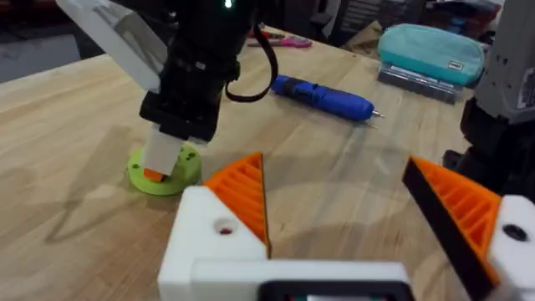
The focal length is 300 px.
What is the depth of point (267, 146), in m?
0.477
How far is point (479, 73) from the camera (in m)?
0.716
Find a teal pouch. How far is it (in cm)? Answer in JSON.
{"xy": [430, 50], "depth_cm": 72.6}
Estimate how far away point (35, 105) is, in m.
0.471
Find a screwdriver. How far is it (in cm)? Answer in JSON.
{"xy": [322, 94], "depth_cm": 57.1}
